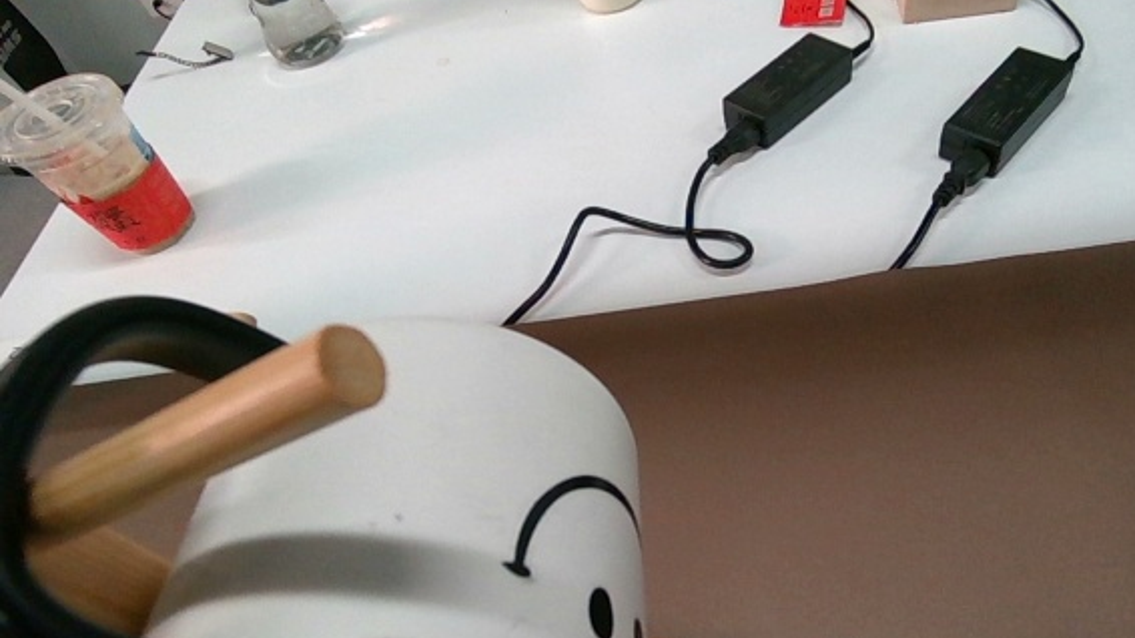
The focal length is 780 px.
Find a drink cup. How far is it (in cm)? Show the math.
Location: (99, 165)
Opposite edges: (60, 199), (125, 113)
Size in the image = sqrt((125 - 60)**2 + (199 - 113)**2) = 108 px
Real size ~ 8.4 cm
Distance from the camera = focal length * real size / size in the image = 780 * 8.4 / 108 = 60.7 cm
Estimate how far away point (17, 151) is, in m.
0.57
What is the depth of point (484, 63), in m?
0.74
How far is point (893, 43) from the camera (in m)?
0.66
